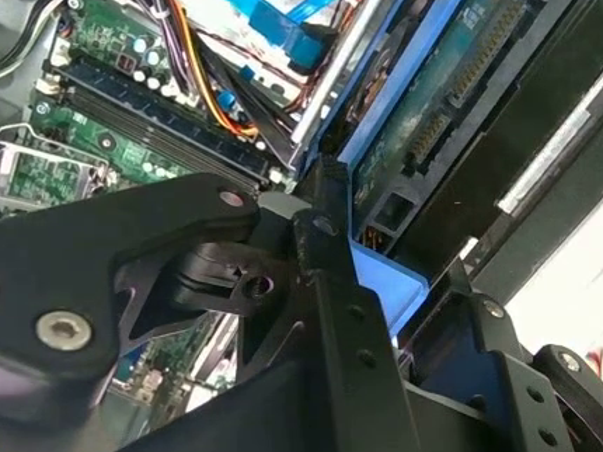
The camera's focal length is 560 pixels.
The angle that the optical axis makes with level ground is 62°.
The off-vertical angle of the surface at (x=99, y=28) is 86°.
